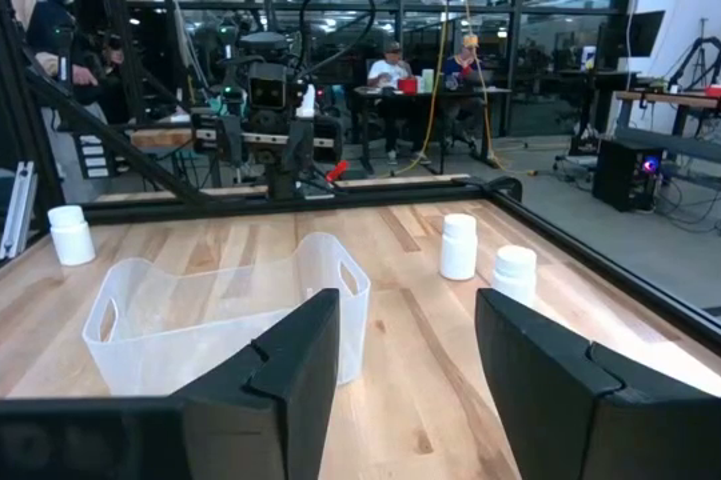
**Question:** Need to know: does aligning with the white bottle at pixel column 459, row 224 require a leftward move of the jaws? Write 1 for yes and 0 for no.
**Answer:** 0

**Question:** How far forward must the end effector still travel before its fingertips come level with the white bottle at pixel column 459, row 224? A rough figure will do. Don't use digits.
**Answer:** three hundred seventy-three millimetres

